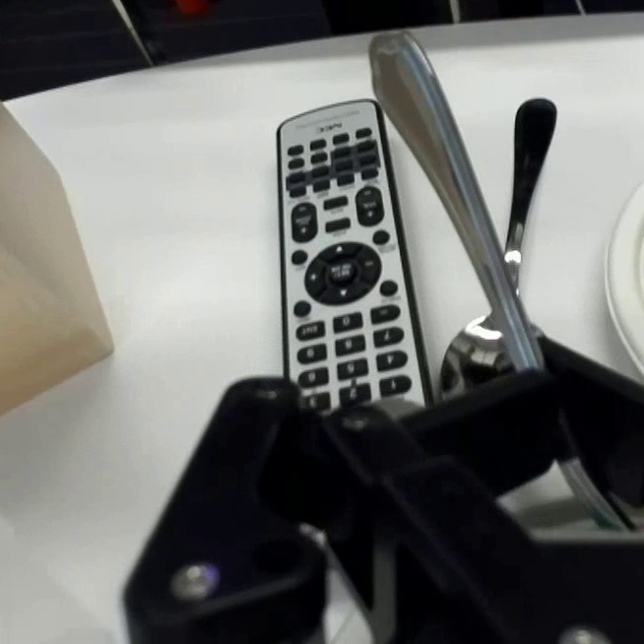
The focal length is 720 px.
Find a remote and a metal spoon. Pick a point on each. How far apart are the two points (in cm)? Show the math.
Remote: at (352, 322), depth ~ 25.1 cm
Metal spoon: at (475, 361), depth ~ 23.8 cm
Gap in the image plane ~ 4.3 cm
Depth gap = 25.1 - 23.8 = 1.3 cm
Distance = sqrt(gap in the image plane**2 + depth gap**2) = sqrt(4.3**2 + 1.3**2) = 4.5 cm
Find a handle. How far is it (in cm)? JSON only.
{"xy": [536, 113], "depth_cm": 32.7}
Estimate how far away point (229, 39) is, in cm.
185.5
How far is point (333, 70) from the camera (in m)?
0.38
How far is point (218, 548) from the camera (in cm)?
8.7
